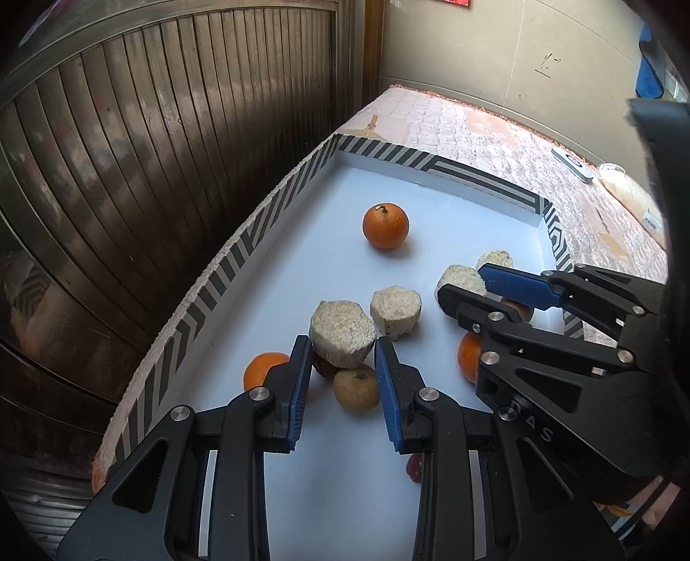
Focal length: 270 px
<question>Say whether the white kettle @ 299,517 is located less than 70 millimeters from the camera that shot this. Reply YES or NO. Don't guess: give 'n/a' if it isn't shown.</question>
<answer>n/a</answer>
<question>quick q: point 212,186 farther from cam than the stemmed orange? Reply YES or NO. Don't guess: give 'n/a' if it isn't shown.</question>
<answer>YES</answer>
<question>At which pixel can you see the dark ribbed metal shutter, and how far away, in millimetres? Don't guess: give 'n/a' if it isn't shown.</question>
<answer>151,143, 182 millimeters</answer>
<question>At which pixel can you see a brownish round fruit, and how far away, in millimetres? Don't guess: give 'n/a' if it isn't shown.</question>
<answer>357,388, 115 millimeters</answer>
